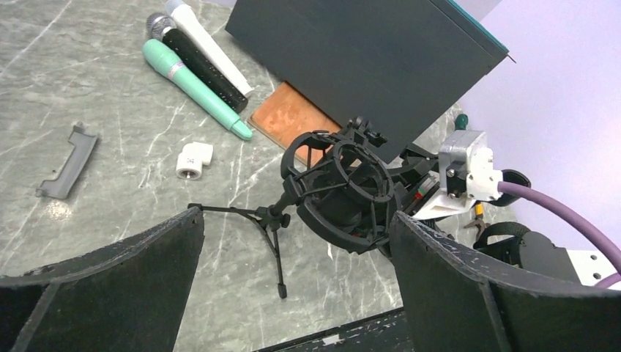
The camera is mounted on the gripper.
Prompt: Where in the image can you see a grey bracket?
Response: <69, 162>

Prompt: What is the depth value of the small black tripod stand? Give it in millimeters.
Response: 508 mm.

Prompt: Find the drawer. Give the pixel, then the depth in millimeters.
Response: No drawer visible.

